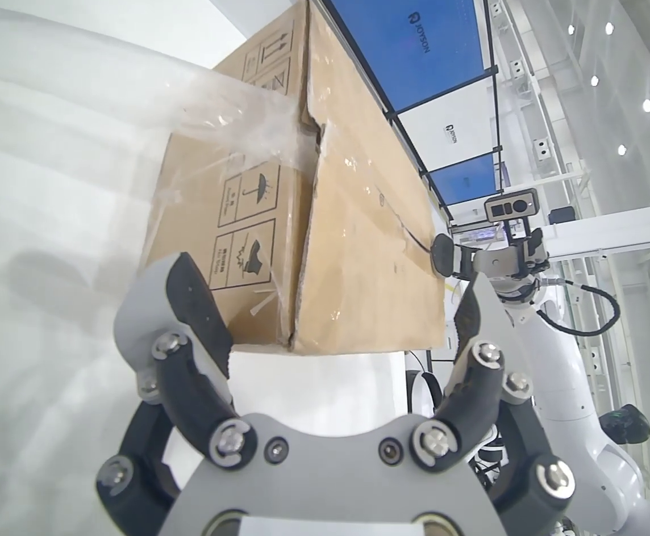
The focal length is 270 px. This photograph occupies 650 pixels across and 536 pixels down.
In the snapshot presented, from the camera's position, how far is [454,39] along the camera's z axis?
207.2 cm

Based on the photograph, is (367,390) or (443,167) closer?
(367,390)

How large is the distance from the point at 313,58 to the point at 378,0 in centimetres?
252.8

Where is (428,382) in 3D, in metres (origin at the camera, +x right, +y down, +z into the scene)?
(0.711, 0.786, 1.844)

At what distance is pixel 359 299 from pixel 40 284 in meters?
0.20

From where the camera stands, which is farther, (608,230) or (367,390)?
(608,230)

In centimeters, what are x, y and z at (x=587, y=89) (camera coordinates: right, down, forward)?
(526.3, -358.6, 470.2)

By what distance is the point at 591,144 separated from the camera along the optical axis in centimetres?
478.8

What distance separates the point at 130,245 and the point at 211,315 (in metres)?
0.16

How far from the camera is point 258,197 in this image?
15.0 cm

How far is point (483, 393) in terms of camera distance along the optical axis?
0.225 ft

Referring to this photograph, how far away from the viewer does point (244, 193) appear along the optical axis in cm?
15.8

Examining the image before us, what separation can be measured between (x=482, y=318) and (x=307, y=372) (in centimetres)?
31.1

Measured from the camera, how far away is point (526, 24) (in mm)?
4714

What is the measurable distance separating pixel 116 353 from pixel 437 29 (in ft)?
9.46

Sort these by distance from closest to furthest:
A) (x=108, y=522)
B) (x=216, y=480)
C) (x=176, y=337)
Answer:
(x=216, y=480) → (x=176, y=337) → (x=108, y=522)

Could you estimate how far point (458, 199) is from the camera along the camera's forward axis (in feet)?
15.27

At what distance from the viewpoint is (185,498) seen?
0.06 meters

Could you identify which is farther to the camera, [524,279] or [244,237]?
[524,279]

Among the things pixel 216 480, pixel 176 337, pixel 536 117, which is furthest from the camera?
pixel 536 117

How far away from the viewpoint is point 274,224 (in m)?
0.14

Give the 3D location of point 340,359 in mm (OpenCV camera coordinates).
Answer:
(26, 148, 439)

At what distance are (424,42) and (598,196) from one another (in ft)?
16.92
